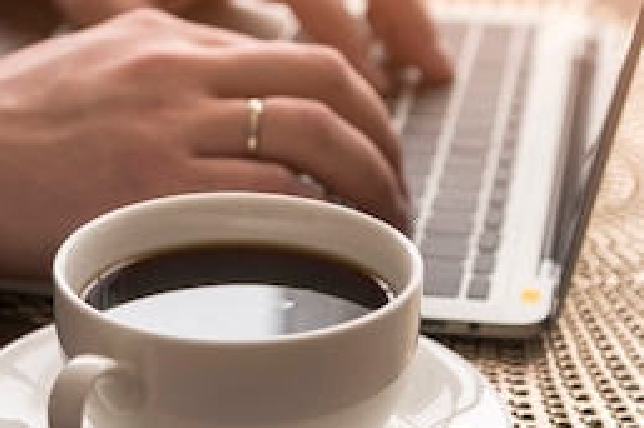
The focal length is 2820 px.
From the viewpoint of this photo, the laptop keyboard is 1.01 metres away.
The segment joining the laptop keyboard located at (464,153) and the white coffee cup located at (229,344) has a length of 0.31 metres.
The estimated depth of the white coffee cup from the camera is 0.72 metres.
